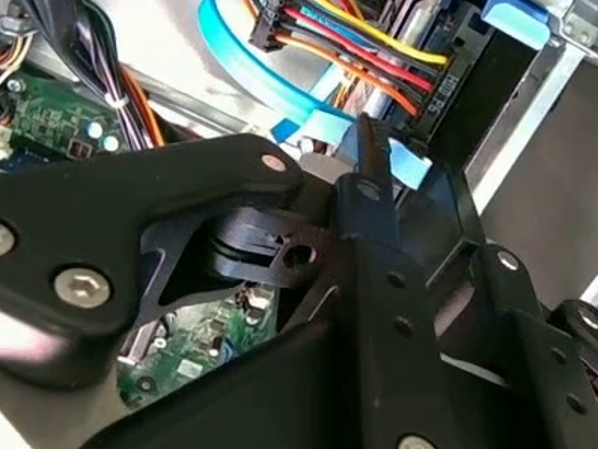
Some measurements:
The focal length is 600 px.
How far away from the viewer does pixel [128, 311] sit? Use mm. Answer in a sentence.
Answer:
That's 71 mm.
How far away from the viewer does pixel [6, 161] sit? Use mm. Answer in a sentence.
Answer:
That's 300 mm.
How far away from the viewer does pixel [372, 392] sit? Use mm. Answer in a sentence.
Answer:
That's 70 mm.
